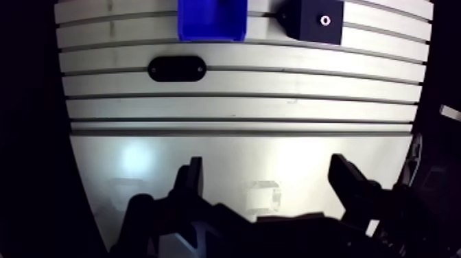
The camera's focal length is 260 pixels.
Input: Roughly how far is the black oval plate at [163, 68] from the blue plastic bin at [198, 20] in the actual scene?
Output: 10.5 cm
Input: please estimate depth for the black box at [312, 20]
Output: 36.2 cm
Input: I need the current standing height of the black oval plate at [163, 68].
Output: 2.1 cm
